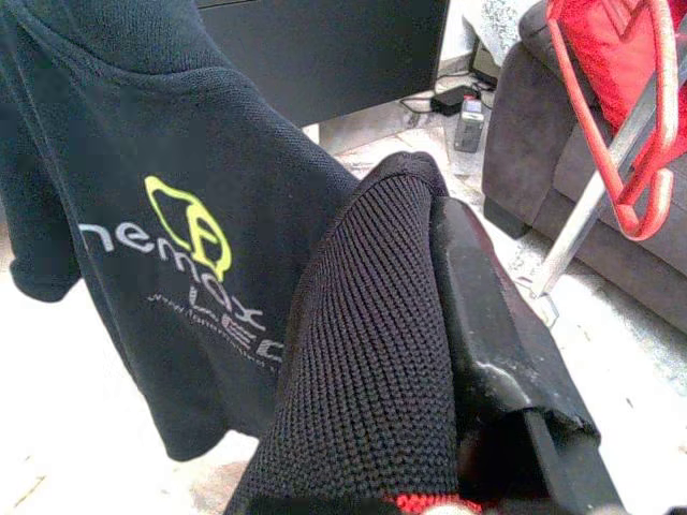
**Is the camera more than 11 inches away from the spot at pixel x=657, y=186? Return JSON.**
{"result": false}

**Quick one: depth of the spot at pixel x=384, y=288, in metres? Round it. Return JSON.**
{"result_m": 0.06}

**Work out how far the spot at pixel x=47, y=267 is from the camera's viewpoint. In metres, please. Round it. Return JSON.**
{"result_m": 0.39}

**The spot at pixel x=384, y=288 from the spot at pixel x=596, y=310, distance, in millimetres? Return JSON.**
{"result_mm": 1121}

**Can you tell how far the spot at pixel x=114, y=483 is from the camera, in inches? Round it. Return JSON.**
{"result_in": 29}

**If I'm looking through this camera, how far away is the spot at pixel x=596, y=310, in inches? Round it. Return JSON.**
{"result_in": 40}

